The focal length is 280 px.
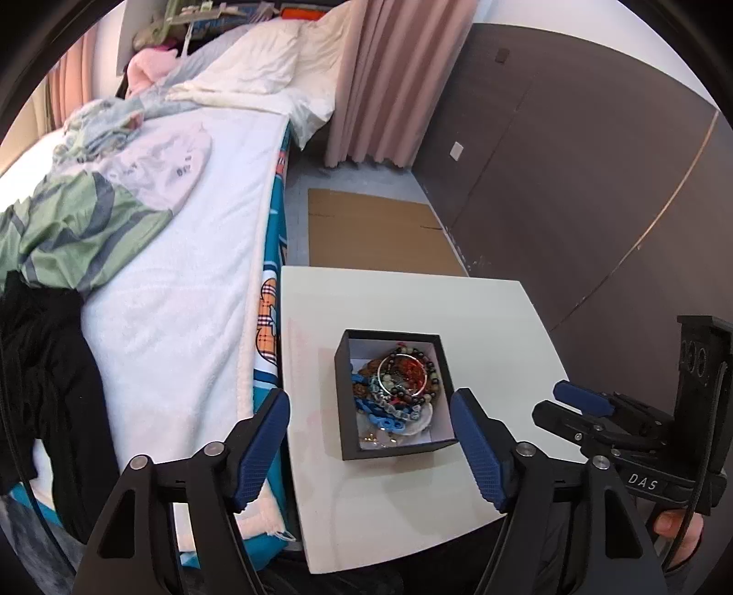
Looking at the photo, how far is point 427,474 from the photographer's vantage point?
0.256m

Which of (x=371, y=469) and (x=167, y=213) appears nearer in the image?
(x=371, y=469)

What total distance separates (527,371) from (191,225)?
22.11 inches

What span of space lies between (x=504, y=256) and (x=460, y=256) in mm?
295

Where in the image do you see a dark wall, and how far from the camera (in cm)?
(573,183), 63.8 cm

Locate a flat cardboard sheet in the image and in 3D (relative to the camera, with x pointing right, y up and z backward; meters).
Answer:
[376, 234], at (0.034, 0.367, -1.195)

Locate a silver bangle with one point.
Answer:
(403, 373)

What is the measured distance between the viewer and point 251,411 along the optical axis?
24.6cm

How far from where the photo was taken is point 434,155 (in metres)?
1.427

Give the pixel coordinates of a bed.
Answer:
(174, 275)

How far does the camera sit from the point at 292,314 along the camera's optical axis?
32.6 centimetres

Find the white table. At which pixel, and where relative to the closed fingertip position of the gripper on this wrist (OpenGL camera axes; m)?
(412, 302), offset (0.062, 0.056, -0.260)

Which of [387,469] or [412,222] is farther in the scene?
[412,222]

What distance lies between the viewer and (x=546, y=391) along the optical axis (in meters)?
0.360

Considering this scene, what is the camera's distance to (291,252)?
100.3cm

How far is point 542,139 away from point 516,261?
48.4 centimetres

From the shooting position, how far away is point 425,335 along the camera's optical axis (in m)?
0.286

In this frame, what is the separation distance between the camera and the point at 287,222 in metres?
1.098

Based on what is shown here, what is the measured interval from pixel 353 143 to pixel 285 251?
4.067 feet

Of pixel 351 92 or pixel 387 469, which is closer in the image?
pixel 387 469

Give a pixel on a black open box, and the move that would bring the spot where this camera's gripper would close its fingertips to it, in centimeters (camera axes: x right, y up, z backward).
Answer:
[345,389], offset (-2.1, -3.0, -11.8)

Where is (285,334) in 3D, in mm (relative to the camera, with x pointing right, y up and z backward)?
(-93, -19, -307)

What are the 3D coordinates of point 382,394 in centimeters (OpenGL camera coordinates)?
(1.4, -7.3, -26.4)
